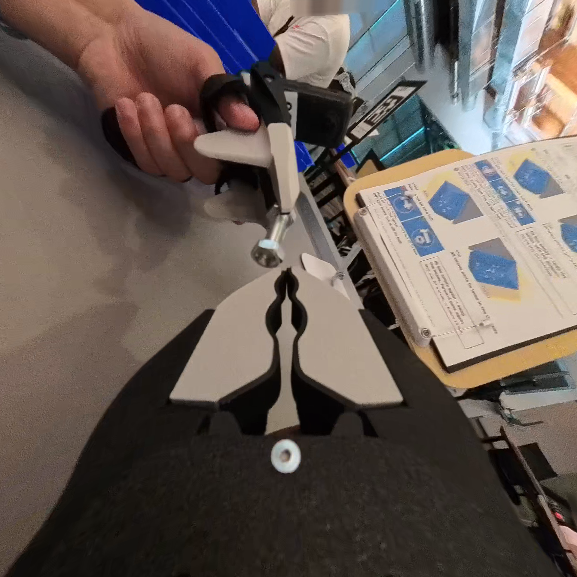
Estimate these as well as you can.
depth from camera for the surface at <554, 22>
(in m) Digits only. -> 2.957
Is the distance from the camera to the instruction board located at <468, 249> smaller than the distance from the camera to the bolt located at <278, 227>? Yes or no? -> no
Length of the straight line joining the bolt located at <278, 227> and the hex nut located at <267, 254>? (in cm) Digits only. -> 1.9
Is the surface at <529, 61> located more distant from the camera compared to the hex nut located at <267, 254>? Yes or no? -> yes
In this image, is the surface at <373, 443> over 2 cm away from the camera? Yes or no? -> yes
